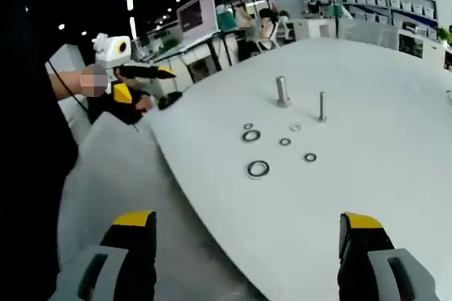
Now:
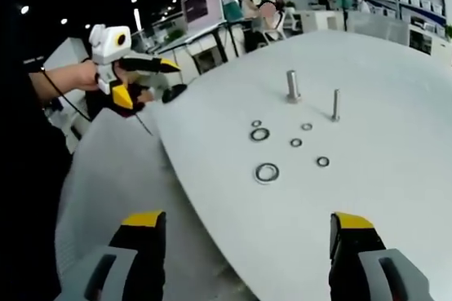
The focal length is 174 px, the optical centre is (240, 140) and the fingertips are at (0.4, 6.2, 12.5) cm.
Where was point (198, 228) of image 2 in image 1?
[197, 226]
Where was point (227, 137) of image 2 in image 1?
[220, 139]
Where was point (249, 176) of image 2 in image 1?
[241, 173]
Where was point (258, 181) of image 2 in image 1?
[250, 177]
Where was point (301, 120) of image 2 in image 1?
[290, 122]
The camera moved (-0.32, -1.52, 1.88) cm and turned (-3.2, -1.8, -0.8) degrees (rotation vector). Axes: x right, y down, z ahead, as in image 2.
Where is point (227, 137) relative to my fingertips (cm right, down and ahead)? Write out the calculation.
Same point in image 1: (220, 139)
Lens distortion: small
Without the rotation = (220, 139) rotated by (3.2, 1.8, 0.8) degrees = (226, 129)
Disparity in y = 129 - 137 = -8 px, too small to triangulate
Estimated depth ~ 32.2 cm
Right of the camera = (x - centre x) * depth / focal length = (227 - 240) * 32.2 / 174 = -2.4 cm
Down from the camera = (y - centre y) * depth / focal length = (137 - 140) * 32.2 / 174 = -0.6 cm
Offset = (right, down, depth) - fingertips = (-2.4, -0.6, 32.2) - (0.4, 6.2, 12.5) = (-2.8, -6.8, 19.7) cm
If I closed now, would that point be between the fingertips? no
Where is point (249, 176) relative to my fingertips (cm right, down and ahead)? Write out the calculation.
Same point in image 1: (241, 173)
Lens distortion: small
Without the rotation = (241, 173) rotated by (3.2, 1.8, 0.8) degrees = (246, 163)
Disparity in y = 163 - 176 = -13 px
Pixels from centre = 163 - 140 = 23 px
Depth = (focal length * move down - pixels from centre * move ahead) / disparity = (174 * (-1.52) - 23 * 1.88) / (-13) = (-264.48 - 43.24) / (-13) = -307.72 / (-13) = 23.7 cm
Right of the camera = (x - centre x) * depth / focal length = (249 - 240) * 23.7 / 174 = 1.2 cm
Down from the camera = (y - centre y) * depth / focal length = (176 - 140) * 23.7 / 174 = 4.9 cm
Offset = (right, down, depth) - fingertips = (1.2, 4.9, 23.7) - (0.4, 6.2, 12.5) = (0.8, -1.3, 11.2) cm
If I closed now, would that point be between the fingertips? no
